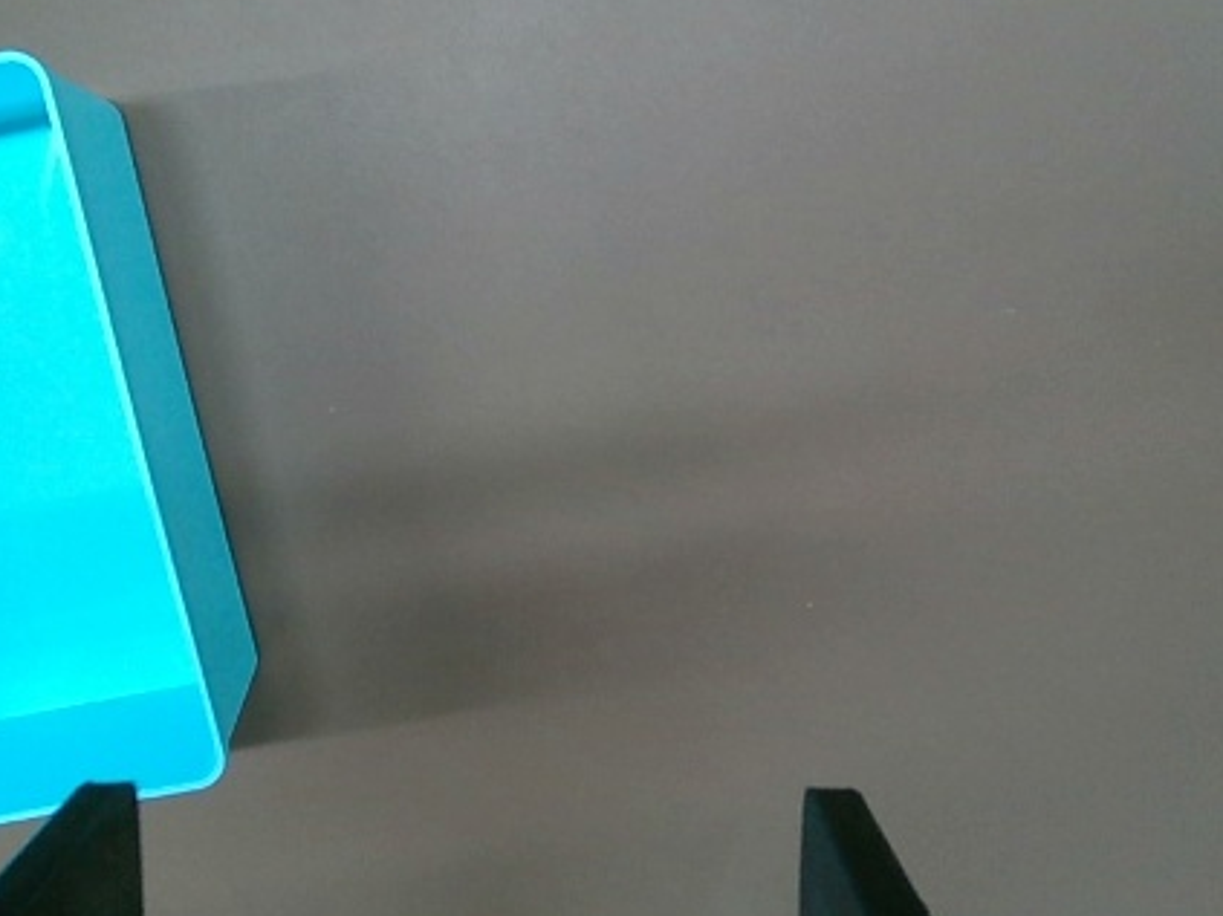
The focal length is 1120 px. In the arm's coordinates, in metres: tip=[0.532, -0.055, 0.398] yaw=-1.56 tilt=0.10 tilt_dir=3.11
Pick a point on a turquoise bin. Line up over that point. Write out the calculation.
Turquoise bin: pixel (163, 400)
Spot straight below the gripper: (529, 356)
Gap right in the picture ≈ -0.164 m
Gap up in the picture ≈ -0.008 m
Picture right, in the arm's axes = (cos(yaw), sin(yaw)) = (cos(-1.56), sin(-1.56)) = (0.011, -1.000)
Picture up, in the arm's axes = (-sin(yaw), cos(yaw)) = (1.000, 0.011)
Move = gap right × picture right + gap up × picture up = -0.164 × (0.011, -1.000) + (-0.008) × (1.000, 0.011) = (-0.010, 0.164) m
New position = tip + move = (0.532, -0.055) + (-0.010, 0.164) = (0.522, 0.109) m
Length of the move = √((-0.010)² + 0.164²) = 0.164 m
Lined up before the move (within 0.02 m)? 0.164 ≥ 0.02, so no
